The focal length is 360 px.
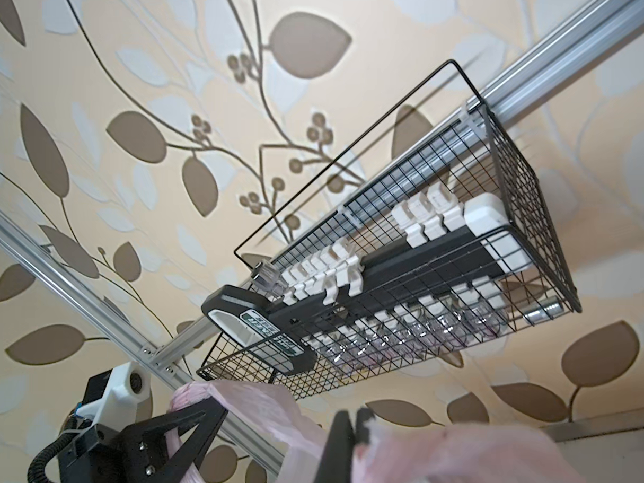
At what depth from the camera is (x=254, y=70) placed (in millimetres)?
385

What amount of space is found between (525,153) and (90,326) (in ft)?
2.83

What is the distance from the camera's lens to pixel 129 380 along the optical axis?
0.36 metres

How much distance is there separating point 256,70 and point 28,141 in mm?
452

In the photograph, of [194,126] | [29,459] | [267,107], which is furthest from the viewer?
[29,459]

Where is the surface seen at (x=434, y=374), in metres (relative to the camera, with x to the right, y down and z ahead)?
(0.178, 0.191, 0.548)

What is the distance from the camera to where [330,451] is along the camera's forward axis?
78 millimetres

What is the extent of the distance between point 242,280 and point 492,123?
0.43m

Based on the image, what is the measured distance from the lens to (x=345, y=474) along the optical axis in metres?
0.07

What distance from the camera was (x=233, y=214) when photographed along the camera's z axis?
517 millimetres

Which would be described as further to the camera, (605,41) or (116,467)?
(116,467)

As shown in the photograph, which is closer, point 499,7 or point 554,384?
point 499,7

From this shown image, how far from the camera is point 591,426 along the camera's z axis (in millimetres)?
461

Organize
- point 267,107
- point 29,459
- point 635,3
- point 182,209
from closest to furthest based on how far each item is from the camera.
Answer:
1. point 635,3
2. point 267,107
3. point 182,209
4. point 29,459

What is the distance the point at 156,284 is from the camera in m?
0.69

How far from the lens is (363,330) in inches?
12.21

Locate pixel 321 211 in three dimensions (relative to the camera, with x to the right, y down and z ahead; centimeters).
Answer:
(0.2, -3.7, 45.0)

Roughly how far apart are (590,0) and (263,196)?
38.0cm

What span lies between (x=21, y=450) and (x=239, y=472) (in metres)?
0.42

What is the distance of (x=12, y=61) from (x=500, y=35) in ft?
2.05

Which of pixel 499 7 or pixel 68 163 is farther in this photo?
pixel 68 163

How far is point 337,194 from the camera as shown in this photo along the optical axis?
427 millimetres

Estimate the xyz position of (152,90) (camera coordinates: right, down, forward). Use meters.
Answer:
(-0.206, -0.175, 0.453)
